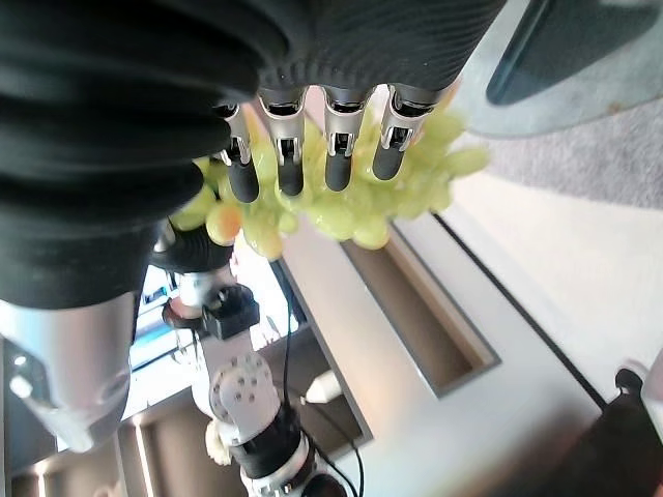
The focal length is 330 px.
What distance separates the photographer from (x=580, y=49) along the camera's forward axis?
0.43m

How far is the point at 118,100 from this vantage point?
0.04 metres

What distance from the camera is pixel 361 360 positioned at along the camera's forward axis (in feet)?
4.12

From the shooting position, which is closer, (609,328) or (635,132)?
(635,132)

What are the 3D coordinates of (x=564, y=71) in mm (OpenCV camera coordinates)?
(351, -277, 465)

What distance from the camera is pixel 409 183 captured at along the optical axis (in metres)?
0.17

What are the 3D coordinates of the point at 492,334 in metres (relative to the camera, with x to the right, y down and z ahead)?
(0.676, 0.264, 1.270)

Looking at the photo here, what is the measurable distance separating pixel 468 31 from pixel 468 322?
1387 mm

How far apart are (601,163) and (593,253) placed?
280 millimetres

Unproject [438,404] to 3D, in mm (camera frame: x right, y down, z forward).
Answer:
(430, 487, 1167)

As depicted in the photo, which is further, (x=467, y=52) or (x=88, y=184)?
(x=467, y=52)

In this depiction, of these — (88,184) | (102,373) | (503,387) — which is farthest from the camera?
(503,387)

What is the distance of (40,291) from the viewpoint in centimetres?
6.4

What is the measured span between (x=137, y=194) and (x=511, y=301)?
1533 millimetres

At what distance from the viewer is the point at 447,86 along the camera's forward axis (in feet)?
0.28

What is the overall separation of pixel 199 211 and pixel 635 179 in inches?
41.07

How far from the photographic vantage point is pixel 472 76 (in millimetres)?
611

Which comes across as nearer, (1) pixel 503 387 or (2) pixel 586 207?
(2) pixel 586 207

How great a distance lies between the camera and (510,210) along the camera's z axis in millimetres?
1207

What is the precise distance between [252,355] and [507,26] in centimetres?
61.4

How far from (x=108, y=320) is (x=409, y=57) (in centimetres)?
9.1

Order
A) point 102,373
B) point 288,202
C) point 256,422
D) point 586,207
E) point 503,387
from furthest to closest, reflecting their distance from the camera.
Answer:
point 503,387, point 586,207, point 256,422, point 288,202, point 102,373

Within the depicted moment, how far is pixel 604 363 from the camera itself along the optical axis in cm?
111.9
